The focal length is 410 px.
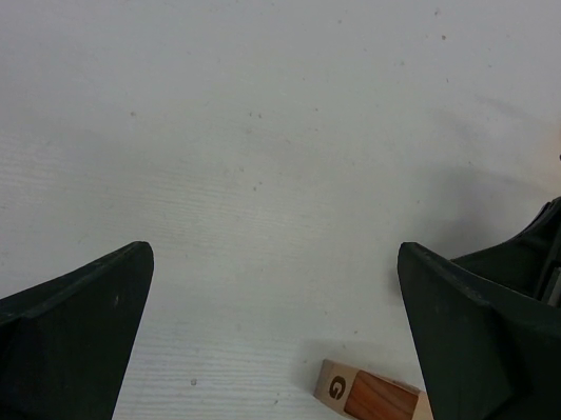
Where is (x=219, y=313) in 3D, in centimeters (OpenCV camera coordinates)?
(-4.4, 7.5, 30.2)

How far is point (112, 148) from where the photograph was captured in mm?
288

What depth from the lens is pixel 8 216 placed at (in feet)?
0.848

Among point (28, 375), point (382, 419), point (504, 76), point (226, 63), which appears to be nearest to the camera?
point (28, 375)

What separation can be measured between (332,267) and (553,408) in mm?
280

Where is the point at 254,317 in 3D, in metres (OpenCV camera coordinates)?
(-0.019, 0.080, 0.310)

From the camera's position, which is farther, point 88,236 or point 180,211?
point 180,211

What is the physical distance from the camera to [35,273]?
260 millimetres

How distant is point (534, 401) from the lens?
6.6 cm

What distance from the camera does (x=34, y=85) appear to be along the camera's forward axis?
27.2 cm

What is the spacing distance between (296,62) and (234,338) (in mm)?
235

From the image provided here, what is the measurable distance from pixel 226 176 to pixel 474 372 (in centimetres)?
25.3

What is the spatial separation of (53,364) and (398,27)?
1.390 feet

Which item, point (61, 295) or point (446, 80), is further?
point (446, 80)

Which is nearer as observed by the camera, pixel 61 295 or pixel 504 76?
pixel 61 295

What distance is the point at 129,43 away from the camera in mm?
300

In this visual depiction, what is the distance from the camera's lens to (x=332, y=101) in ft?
1.205

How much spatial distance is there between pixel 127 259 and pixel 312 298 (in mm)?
219

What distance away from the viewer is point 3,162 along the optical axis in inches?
10.25

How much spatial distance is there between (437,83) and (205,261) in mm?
303

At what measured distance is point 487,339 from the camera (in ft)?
0.266

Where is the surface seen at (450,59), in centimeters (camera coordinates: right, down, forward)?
(18.6, -16.4, 43.7)

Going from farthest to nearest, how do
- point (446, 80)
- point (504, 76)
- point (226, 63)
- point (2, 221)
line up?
point (504, 76), point (446, 80), point (226, 63), point (2, 221)
